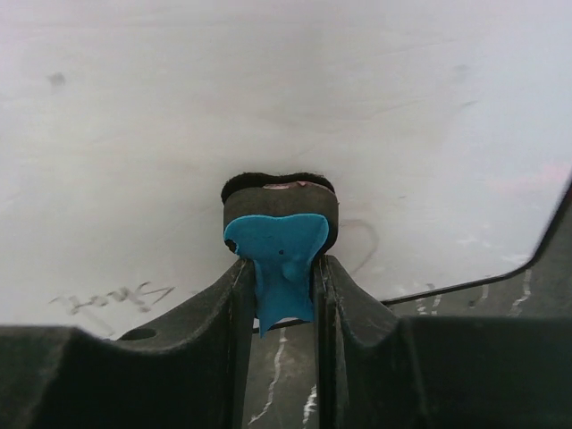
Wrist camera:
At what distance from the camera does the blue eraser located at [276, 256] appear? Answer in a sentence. The camera's distance to the blue eraser located at [276, 256] comes out to 0.127 m.
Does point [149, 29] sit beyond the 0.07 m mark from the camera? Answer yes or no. yes
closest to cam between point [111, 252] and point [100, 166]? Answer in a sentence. In this photo, of point [111, 252] and point [100, 166], the one closer to the camera is point [100, 166].
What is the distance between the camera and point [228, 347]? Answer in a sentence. The z-distance from the camera to point [228, 347] is 0.086 m.
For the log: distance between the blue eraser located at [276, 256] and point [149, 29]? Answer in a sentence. distance from the blue eraser located at [276, 256] to point [149, 29] is roughly 0.073 m
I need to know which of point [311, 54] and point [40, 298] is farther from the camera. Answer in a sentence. Of point [311, 54] and point [40, 298], the camera is farther from point [40, 298].
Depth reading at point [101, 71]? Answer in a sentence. The camera depth at point [101, 71] is 0.102 m.
